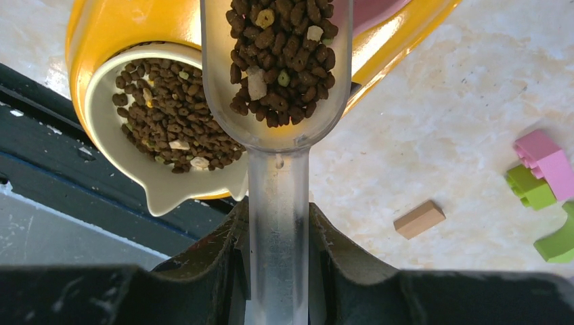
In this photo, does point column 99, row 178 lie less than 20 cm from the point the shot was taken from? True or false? false
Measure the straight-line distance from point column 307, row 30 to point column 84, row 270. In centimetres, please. ~9.6 cm
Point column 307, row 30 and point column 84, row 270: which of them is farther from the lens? point column 307, row 30
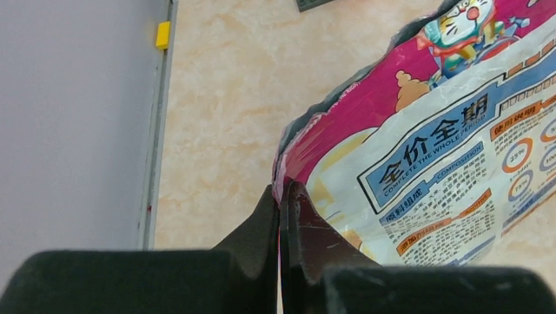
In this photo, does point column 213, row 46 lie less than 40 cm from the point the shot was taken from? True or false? false
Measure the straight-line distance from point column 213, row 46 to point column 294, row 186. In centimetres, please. ~49.8 cm
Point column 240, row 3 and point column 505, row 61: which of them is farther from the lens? point column 240, row 3
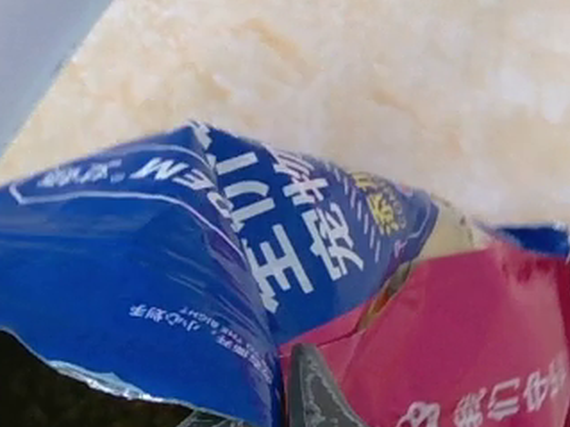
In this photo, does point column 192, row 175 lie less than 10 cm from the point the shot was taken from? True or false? false
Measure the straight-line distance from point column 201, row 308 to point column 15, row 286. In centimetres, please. ~2.9 cm
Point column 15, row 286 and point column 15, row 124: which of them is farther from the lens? point column 15, row 124
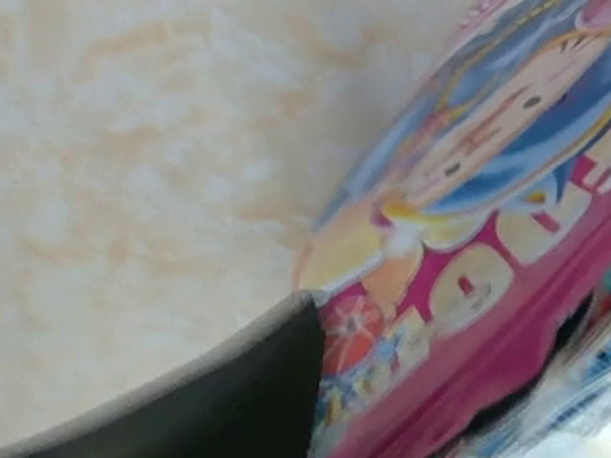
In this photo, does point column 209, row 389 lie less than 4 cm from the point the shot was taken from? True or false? false
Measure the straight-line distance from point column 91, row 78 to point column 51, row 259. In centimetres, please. ~10.1 cm
